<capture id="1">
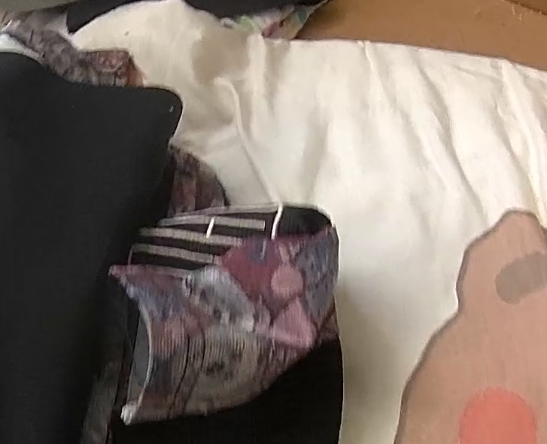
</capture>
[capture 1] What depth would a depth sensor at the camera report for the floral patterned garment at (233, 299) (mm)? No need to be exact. 201
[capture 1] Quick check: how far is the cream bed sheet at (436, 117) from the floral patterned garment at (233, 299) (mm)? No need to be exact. 194
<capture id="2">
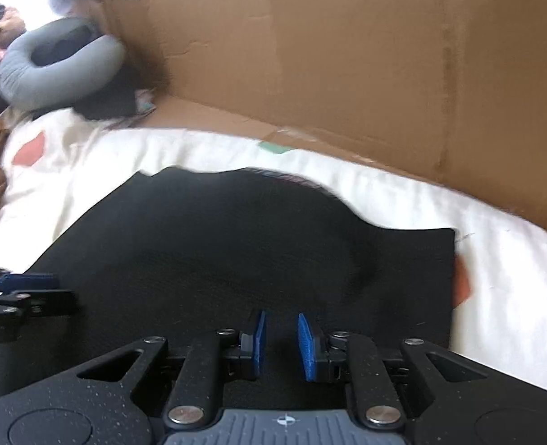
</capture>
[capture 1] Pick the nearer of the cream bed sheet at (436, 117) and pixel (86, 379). pixel (86, 379)
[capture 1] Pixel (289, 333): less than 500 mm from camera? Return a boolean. True
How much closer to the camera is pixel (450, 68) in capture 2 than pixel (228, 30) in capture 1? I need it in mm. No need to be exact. 177
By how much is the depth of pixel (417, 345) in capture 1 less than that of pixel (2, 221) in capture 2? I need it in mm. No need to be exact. 117
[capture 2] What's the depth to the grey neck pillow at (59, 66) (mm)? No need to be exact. 465
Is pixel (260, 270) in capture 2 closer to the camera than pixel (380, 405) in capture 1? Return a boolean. True
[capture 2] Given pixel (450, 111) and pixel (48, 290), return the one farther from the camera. pixel (450, 111)
